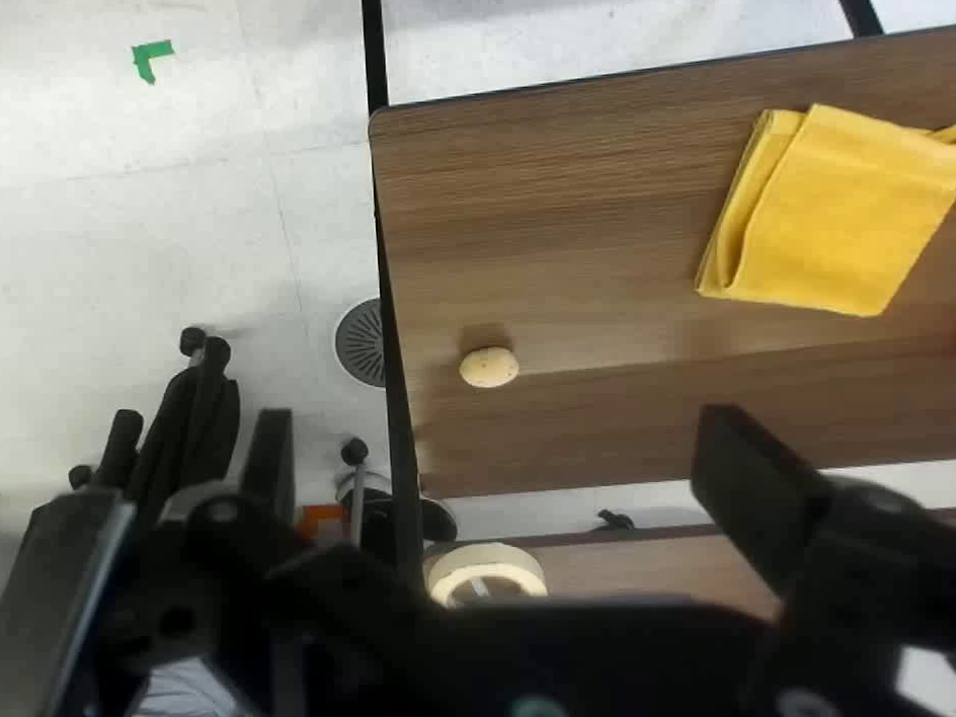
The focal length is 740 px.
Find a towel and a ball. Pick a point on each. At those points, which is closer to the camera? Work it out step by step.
Towel: at (840, 216), depth ≈ 65.0 cm
Ball: at (489, 368), depth ≈ 75.4 cm
Depths: 65.0 < 75.4
Closer to the camera: towel
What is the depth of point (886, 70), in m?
0.591
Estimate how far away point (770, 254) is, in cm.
67.2
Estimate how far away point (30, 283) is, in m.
1.558
